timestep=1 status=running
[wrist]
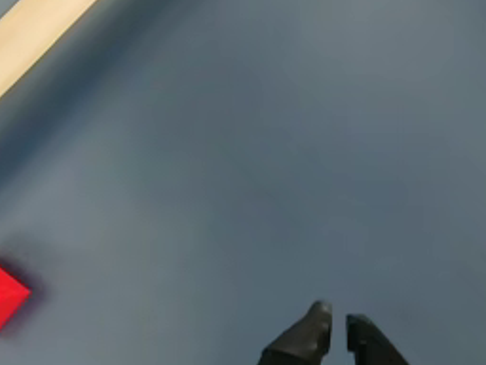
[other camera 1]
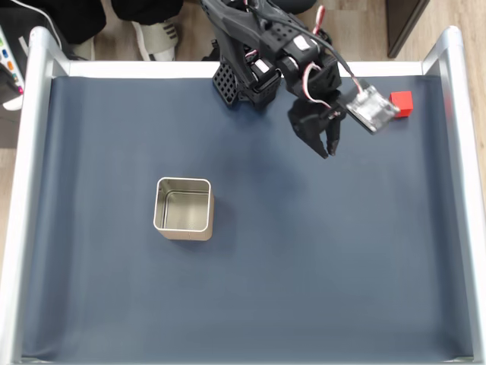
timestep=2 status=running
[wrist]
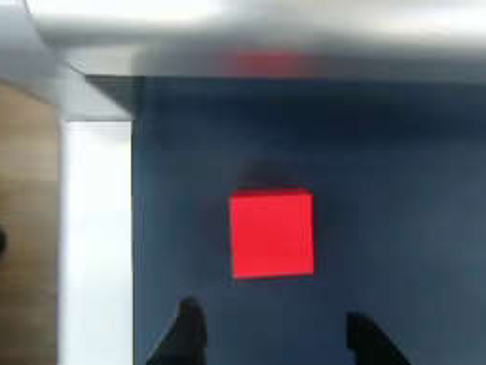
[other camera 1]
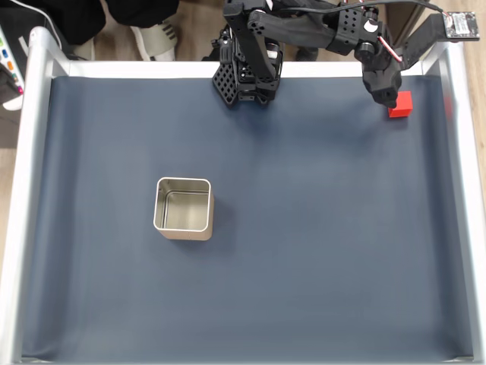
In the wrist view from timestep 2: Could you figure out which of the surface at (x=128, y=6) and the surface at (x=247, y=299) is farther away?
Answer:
surface at (x=247, y=299)
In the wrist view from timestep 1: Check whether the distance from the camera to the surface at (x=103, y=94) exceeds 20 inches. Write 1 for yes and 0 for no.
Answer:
0
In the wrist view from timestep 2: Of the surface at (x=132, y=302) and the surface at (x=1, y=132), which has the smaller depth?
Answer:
surface at (x=132, y=302)
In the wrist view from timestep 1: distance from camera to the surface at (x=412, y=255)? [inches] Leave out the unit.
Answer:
9.8
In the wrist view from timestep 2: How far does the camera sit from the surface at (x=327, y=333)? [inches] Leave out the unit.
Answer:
7.4
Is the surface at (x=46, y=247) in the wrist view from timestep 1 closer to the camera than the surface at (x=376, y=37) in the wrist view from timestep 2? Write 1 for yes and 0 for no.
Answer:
0
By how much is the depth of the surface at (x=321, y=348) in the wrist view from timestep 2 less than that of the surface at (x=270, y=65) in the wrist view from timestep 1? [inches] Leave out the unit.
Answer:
3.6
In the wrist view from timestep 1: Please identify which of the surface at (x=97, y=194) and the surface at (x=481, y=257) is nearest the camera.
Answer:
surface at (x=481, y=257)
